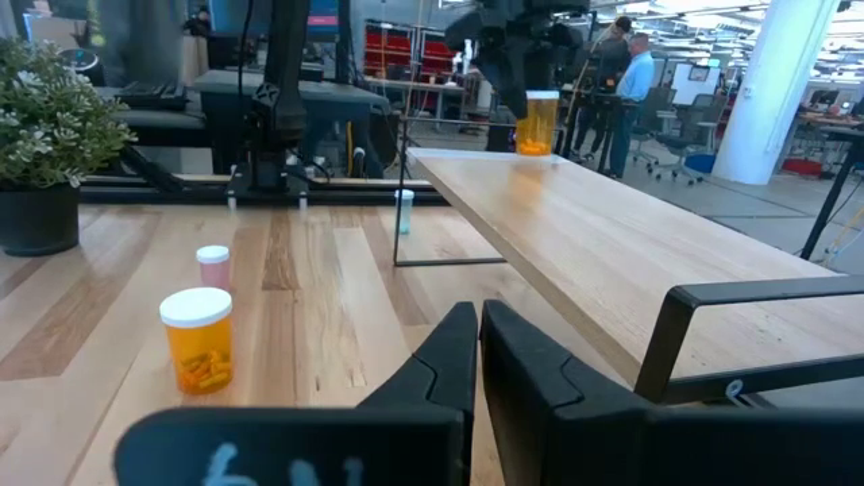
The distance separating the white cap near x=196, y=308 from the fingertips is 26 cm.
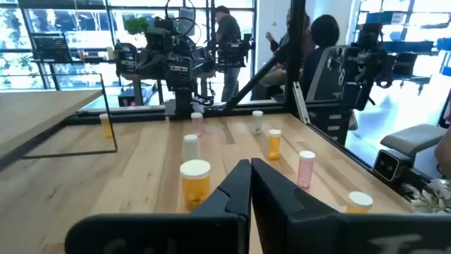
The distance separating the small bottle near x=275, y=132 from the fingertips is 38 cm.
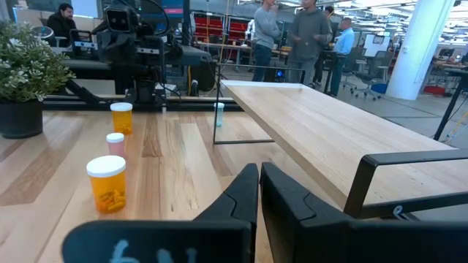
The distance separating the small bottle near x=114, y=138 from the fingertips is 35 cm.
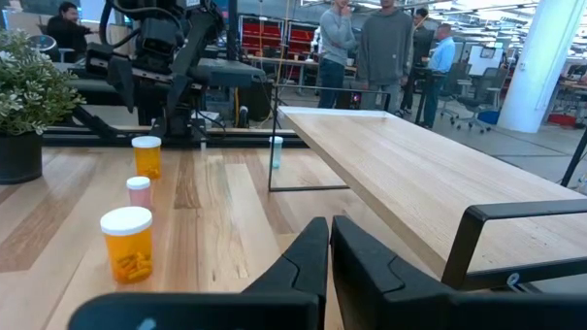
The distance separating the cap near x=126, y=221 from the fingertips is 26 cm.
